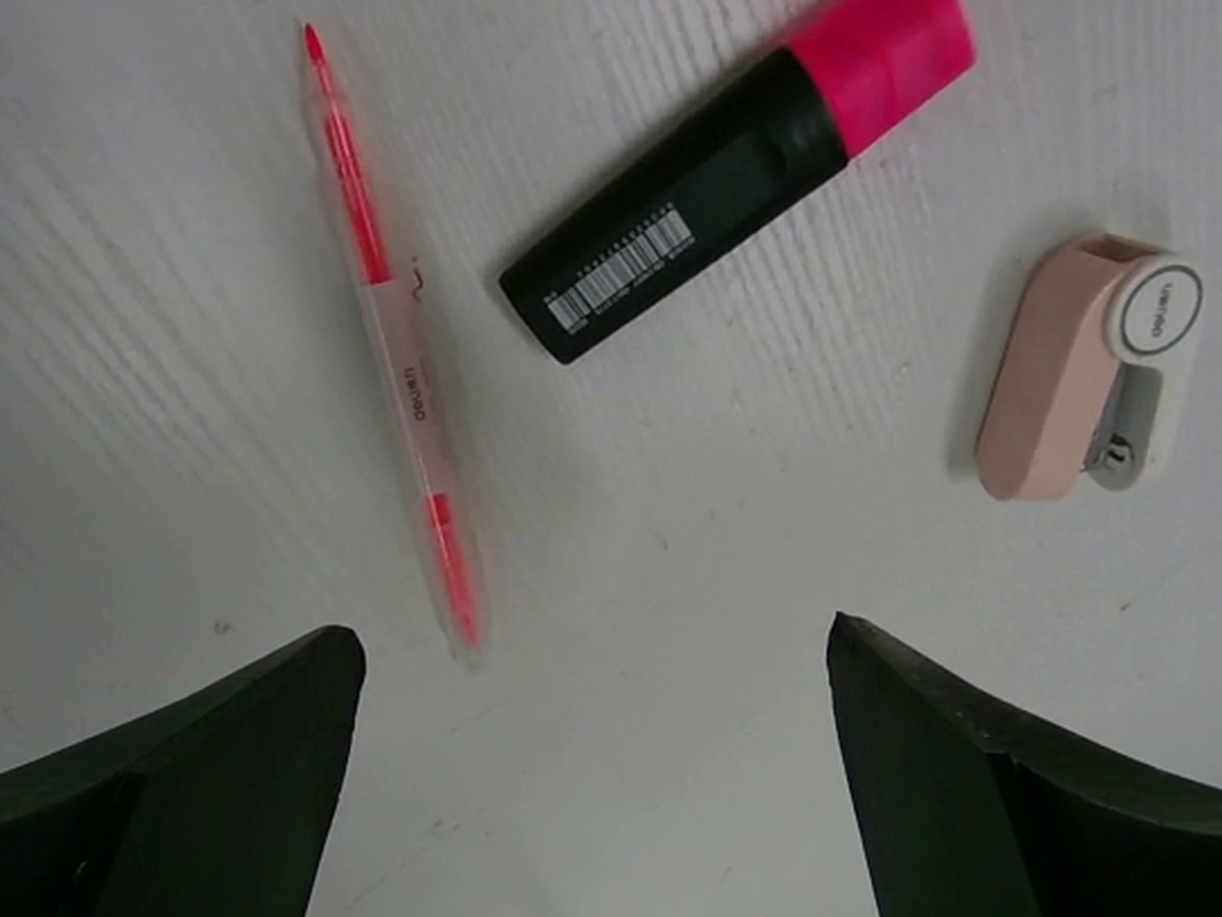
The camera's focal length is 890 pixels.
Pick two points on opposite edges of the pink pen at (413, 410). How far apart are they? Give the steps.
Real size ≈ 13.5 cm
Edges: (333, 74), (471, 654)
Size in the image = √((471 - 333)² + (654 - 74)²) = 596 px
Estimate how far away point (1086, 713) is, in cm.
30.5
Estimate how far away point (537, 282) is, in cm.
18.0
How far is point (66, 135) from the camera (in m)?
0.157
